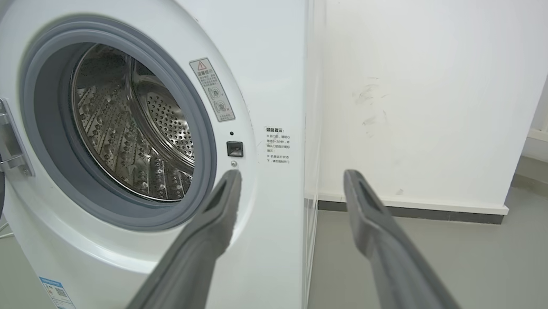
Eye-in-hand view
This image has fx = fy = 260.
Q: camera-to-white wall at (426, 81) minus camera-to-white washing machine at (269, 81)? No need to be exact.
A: about 48 centimeters
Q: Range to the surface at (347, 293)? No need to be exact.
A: about 68 centimeters
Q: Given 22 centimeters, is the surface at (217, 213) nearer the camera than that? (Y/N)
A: Y
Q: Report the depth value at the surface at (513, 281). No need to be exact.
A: about 66 centimeters
